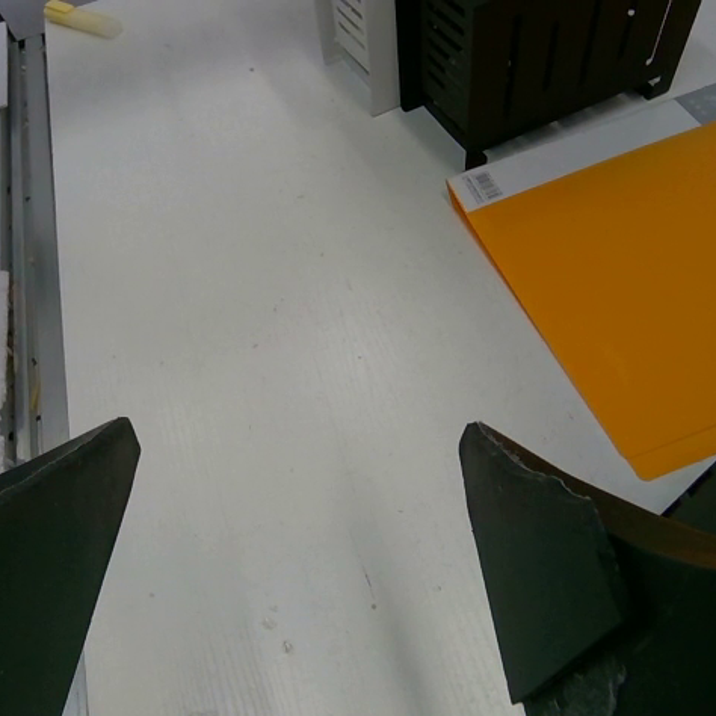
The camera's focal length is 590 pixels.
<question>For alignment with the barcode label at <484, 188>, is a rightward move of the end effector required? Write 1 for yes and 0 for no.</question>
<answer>1</answer>
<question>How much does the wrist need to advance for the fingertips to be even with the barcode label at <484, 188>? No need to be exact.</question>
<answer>about 0.30 m</answer>
